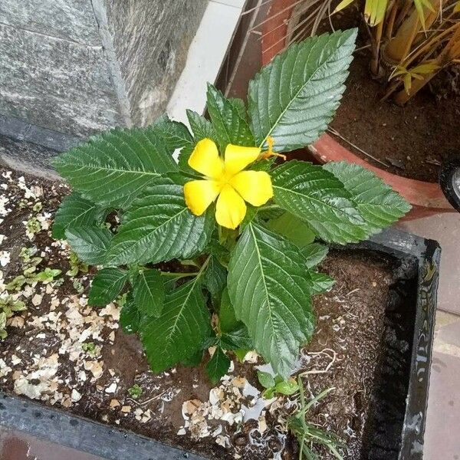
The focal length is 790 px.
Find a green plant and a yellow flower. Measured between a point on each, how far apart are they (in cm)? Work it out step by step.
Green plant: pixel (248, 208), depth ≈ 48.1 cm
Yellow flower: pixel (226, 182), depth ≈ 45.2 cm
Difference across the image ≈ 1.9 cm
Depth difference = 48.1 − 45.2 = 2.9 cm
Straight-line distance = √(difference across the image² + depth difference²) = √(1.9² + 2.9²) = 3.5 cm
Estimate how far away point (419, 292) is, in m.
0.72
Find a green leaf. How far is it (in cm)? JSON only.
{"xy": [271, 295], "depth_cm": 47.7}
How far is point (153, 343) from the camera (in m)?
0.61
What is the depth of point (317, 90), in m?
0.49
